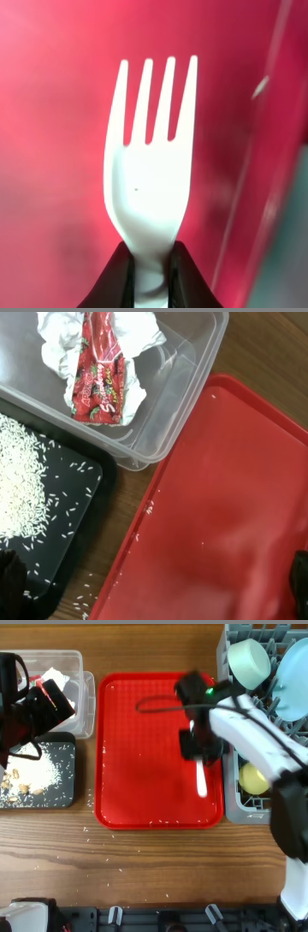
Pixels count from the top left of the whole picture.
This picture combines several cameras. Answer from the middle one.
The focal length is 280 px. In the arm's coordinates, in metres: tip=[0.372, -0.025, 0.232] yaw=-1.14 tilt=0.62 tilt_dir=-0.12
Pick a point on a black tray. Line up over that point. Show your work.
Black tray: at (76, 488)
Where the gripper would land: (84, 507)
Gap right in the image ≈ -0.009 m
Gap up in the image ≈ 0.022 m
Image right, in the arm's axes = (cos(yaw), sin(yaw)) = (cos(-1.14), sin(-1.14)) = (0.418, -0.909)
Image up, in the arm's axes = (-sin(yaw), cos(yaw)) = (0.909, 0.418)
Move = gap right · image right + gap up · image up = -0.009 · (0.418, -0.909) + 0.022 · (0.909, 0.418) = (0.016, 0.017) m
Target = tip + move = (0.372, -0.025) + (0.016, 0.017) = (0.388, -0.008) m
Length of the move = √(0.016² + 0.017²) = 0.023 m
Lined up already (within 0.02 m)? 0.023 ≥ 0.02, so no
